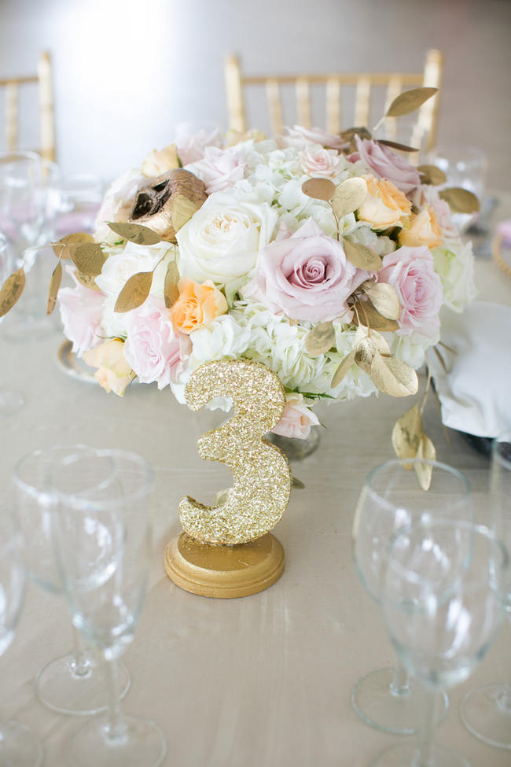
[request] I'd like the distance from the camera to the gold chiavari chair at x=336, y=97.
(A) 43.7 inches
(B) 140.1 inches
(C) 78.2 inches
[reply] (C)
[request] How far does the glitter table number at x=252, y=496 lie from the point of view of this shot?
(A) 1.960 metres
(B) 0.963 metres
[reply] (B)
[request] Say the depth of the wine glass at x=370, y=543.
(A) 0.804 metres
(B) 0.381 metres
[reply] (A)
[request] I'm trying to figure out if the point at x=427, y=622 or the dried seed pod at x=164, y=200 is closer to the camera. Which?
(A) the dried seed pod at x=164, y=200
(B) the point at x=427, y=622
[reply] (B)
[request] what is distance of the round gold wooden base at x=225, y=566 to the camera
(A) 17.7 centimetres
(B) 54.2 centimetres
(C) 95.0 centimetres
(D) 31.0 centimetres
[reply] (C)
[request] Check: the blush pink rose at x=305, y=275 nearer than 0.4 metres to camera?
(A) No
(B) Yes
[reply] (A)
